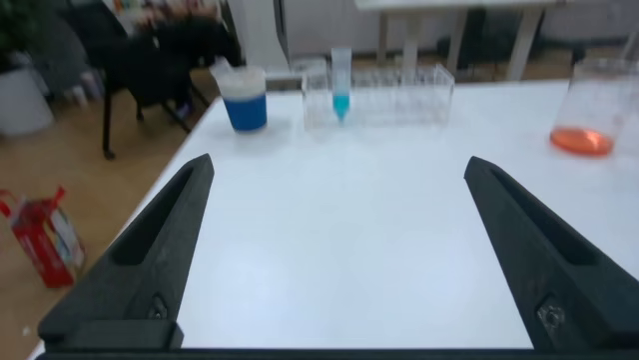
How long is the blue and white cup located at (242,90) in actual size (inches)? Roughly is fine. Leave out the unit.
4
